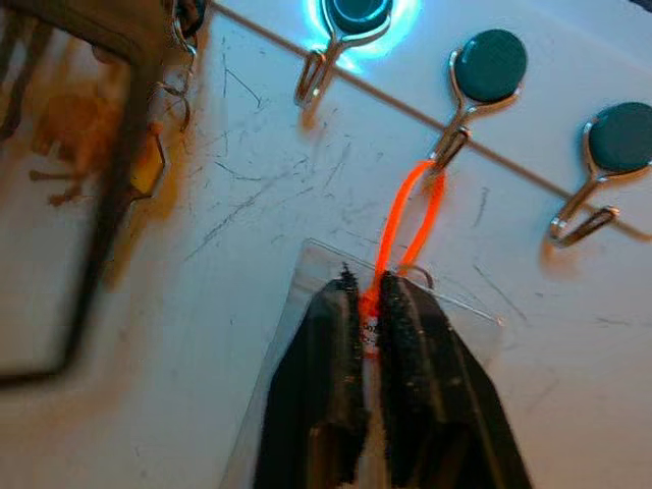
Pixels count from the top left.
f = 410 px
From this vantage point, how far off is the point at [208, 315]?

about 133 mm

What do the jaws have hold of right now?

They are gripping the lower end of an orange cord loop.

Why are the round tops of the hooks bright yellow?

They aren't yellow; the round tops are dark teal-green.

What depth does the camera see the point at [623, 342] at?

about 125 mm

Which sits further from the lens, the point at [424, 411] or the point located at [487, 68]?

the point located at [487, 68]

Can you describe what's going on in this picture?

Black gripper jaws are closed around an orange loop that hangs from a metal hook on a scratched white surface, with other hooks and a dark-framed object nearby.

